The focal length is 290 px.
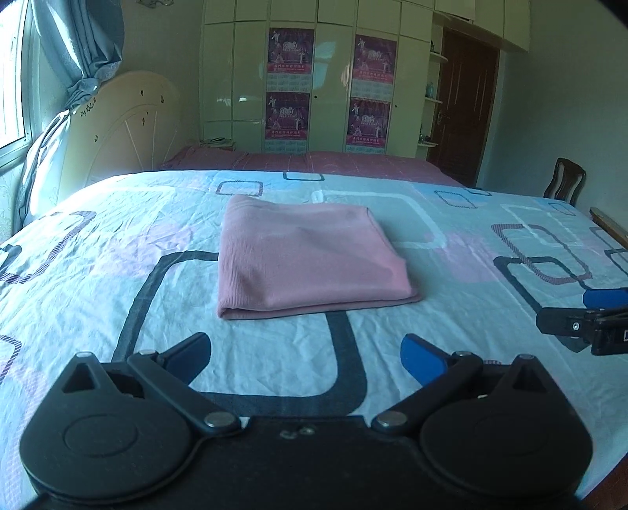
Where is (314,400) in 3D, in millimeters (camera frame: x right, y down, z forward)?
(6, 115, 233)

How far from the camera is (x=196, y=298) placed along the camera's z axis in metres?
0.328

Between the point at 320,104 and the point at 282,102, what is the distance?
1.114 ft

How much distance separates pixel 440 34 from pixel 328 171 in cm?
246.2

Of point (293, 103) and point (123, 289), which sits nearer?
point (123, 289)

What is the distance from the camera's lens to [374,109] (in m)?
2.378

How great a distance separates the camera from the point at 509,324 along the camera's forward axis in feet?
1.068

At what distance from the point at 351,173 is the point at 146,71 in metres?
1.301

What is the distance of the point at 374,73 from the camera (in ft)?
7.134

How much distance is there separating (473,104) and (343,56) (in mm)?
1802

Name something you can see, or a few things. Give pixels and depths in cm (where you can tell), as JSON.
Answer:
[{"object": "pink cover", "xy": [314, 161], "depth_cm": 179.8}, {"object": "patterned bed sheet", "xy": [118, 275], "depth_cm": 34.3}, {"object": "dark door", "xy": [463, 102], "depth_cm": 270.8}, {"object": "wooden chair", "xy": [565, 184]}, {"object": "cream headboard", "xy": [130, 126], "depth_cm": 109.8}, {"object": "pink garment", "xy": [310, 255], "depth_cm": 36.9}]

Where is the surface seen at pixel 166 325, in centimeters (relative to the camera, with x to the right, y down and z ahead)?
(-15.2, 6.3, 28.4)

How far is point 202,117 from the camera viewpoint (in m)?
2.306

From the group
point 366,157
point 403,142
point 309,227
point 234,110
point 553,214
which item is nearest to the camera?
point 309,227

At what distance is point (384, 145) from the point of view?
8.458ft

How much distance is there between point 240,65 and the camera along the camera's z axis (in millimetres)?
2057

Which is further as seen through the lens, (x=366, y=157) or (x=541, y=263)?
(x=366, y=157)

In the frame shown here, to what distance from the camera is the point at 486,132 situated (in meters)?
2.929
